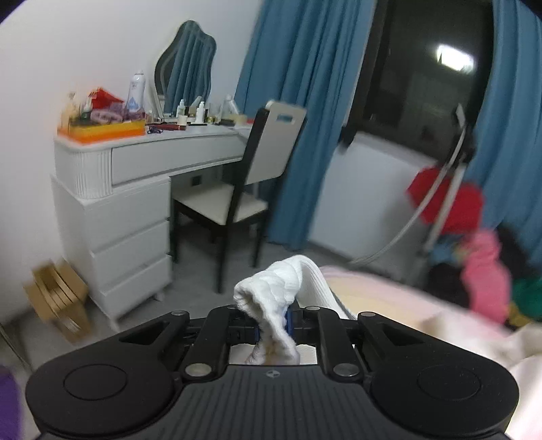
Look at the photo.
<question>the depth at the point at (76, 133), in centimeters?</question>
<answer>About 54 cm.</answer>
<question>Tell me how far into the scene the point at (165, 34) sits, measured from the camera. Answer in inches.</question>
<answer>About 32 in.</answer>
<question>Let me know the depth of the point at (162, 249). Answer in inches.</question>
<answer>About 39 in.</answer>
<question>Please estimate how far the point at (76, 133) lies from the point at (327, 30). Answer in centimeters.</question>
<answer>About 147 cm.</answer>
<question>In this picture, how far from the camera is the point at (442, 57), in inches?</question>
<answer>About 40 in.</answer>
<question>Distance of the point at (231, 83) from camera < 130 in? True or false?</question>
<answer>True.</answer>
